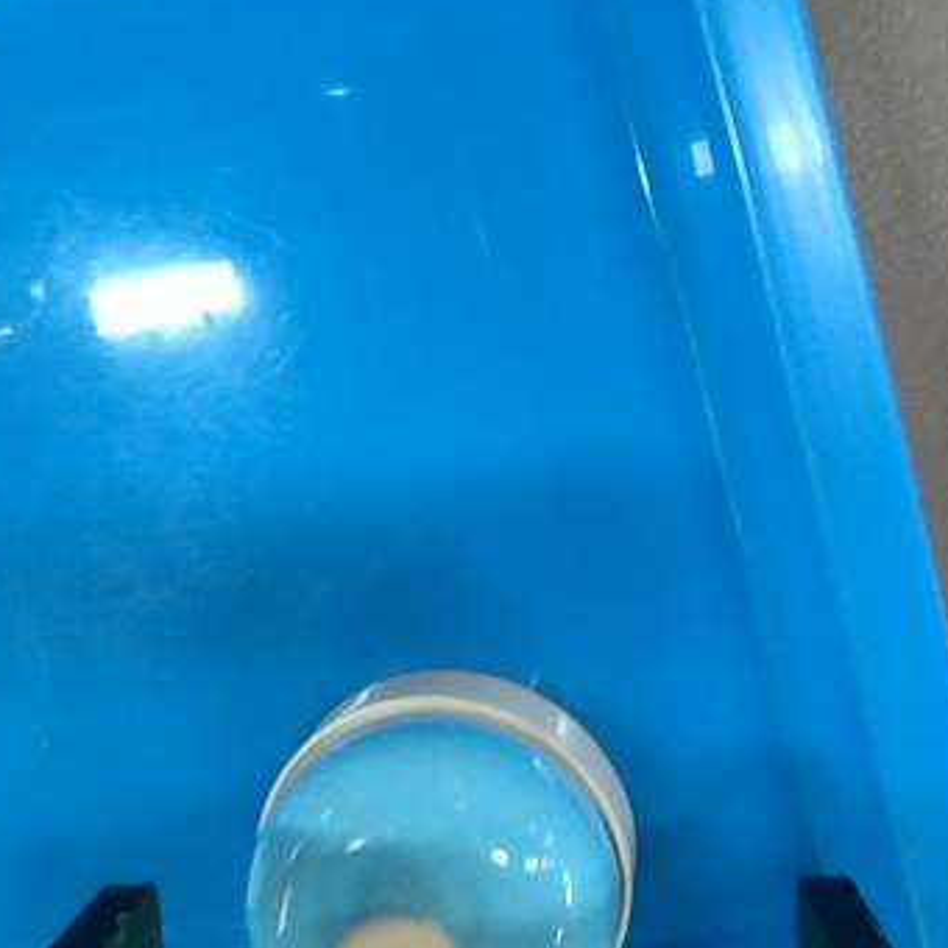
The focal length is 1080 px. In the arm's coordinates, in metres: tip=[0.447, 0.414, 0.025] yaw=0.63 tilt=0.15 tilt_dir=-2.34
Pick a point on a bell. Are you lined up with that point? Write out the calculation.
Bell: at (441, 879)
Where the gripper would land: (479, 899)
Error right in the picture ≈ -0.004 m
Error up in the picture ≈ 0.007 m
Picture right, in the arm's axes = (cos(yaw), sin(yaw)) = (cos(0.63), sin(0.63)) = (0.808, 0.589)
Picture up, in the arm's axes = (-sin(yaw), cos(yaw)) = (-0.589, 0.808)
Move = error right × picture right + error up × picture up = -0.004 × (0.808, 0.589) + 0.007 × (-0.589, 0.808) = (-0.007, 0.003) m
New position = tip + move = (0.447, 0.414) + (-0.007, 0.003) = (0.440, 0.417) m
Length of the move = √((-0.007)² + 0.003²) = 0.008 m
Lined up (within 0.02 m)? 0.008 < 0.02, so yes
